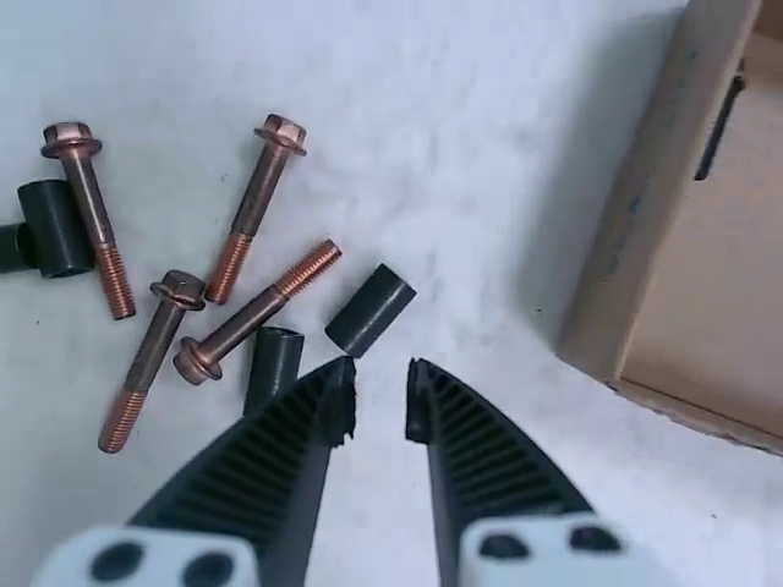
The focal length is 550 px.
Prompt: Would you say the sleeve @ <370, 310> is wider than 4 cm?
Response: nope

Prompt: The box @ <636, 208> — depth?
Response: roughly 20.2 cm

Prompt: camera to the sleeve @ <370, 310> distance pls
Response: roughly 20.7 cm

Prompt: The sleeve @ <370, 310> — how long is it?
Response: roughly 3.6 cm

